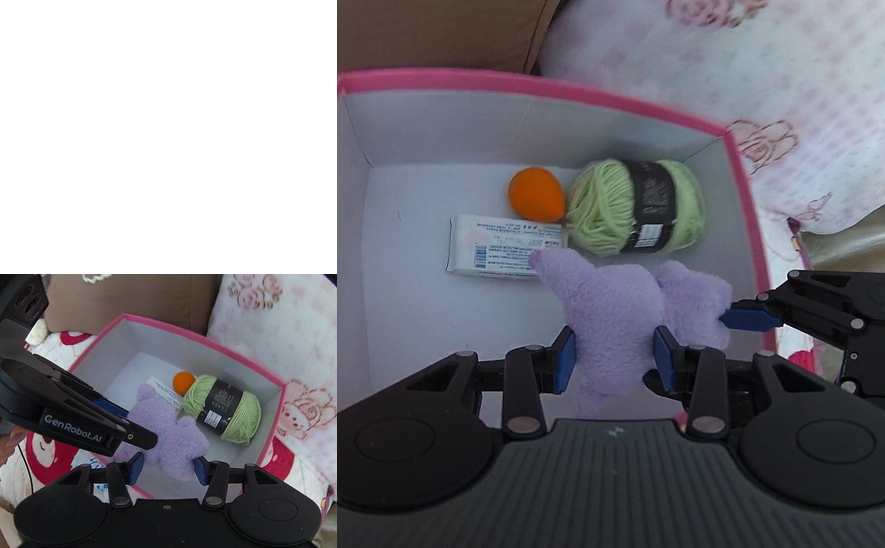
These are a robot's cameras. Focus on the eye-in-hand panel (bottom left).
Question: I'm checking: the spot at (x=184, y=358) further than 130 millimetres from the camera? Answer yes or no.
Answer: yes

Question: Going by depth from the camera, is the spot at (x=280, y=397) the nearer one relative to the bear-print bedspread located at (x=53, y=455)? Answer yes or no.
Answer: yes

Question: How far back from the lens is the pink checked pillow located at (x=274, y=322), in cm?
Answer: The pink checked pillow located at (x=274, y=322) sits about 12.4 centimetres away.

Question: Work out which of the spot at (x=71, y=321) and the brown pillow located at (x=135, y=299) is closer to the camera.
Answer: Looks like the brown pillow located at (x=135, y=299).

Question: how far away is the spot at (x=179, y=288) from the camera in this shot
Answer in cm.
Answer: Depth: 16.3 centimetres.

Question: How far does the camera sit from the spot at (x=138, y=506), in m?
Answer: About 0.055 metres from the camera.

